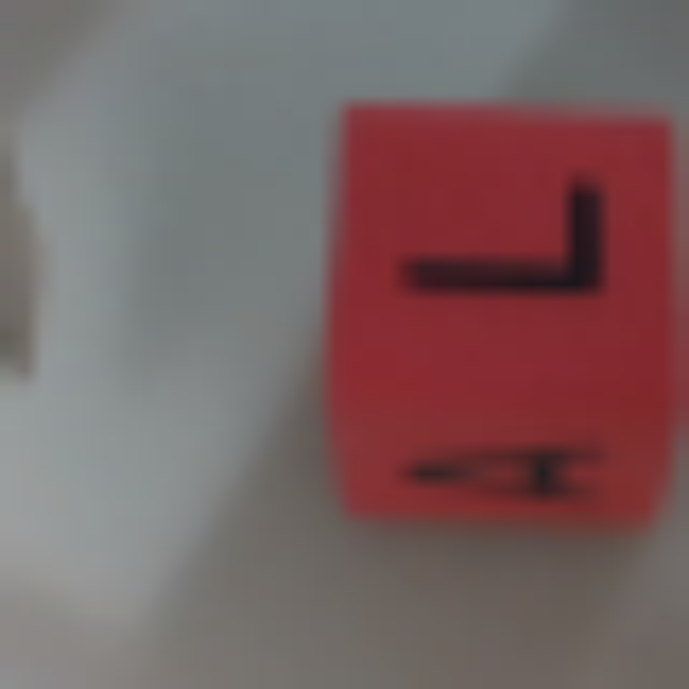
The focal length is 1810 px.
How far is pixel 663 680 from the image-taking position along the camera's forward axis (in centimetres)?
20.1

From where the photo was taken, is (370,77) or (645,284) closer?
(645,284)

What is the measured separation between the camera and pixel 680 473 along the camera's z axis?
8.35 inches

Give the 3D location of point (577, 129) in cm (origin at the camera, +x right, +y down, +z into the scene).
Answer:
(2.4, -2.3, 18.8)

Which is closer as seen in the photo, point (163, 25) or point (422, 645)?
point (422, 645)

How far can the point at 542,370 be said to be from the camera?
0.579 ft

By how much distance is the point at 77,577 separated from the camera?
209 mm

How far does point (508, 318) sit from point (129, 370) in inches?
2.36

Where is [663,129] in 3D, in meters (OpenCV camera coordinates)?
(0.033, -0.023, 0.187)

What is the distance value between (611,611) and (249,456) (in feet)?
0.151

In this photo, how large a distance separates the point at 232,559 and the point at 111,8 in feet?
0.266

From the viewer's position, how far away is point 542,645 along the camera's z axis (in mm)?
203

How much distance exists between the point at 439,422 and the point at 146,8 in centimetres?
9.1

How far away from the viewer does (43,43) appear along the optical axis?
244 mm

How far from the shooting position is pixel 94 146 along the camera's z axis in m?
0.236

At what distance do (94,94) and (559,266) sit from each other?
83 mm

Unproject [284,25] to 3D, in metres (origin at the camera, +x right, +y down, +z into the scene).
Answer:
(-0.008, -0.043, 0.244)

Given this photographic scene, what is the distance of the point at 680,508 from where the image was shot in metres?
0.210

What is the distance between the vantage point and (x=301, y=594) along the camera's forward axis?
207 millimetres

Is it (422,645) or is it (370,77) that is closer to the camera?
(422,645)
